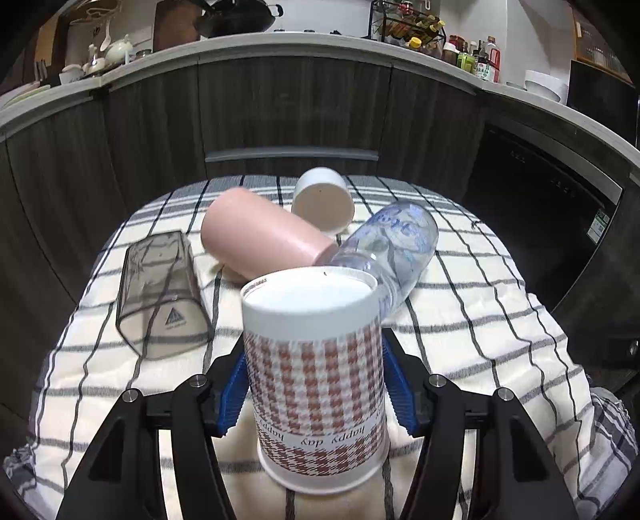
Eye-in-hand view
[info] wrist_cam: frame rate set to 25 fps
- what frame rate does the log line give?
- the log line gives a frame rate of 25 fps.
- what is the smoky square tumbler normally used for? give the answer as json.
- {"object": "smoky square tumbler", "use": "holding drinks"}
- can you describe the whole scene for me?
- a black gripper with blue pads is reaching toward a group of cups on a table covered with a white and dark checked cloth. there's a checked-pattern cup standing between the jaws, with a pink cup, a white cup, a clear patterned one and a smoky square tumbler behind it. a kitchen with dark wood-look cabinets and a pale countertop curves around the background.
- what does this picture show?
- it shows a gripper at a cup with a brown checked pattern, with several other cups lying on a checked cloth in a kitchen.
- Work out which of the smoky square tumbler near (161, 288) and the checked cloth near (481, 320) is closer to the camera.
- The smoky square tumbler
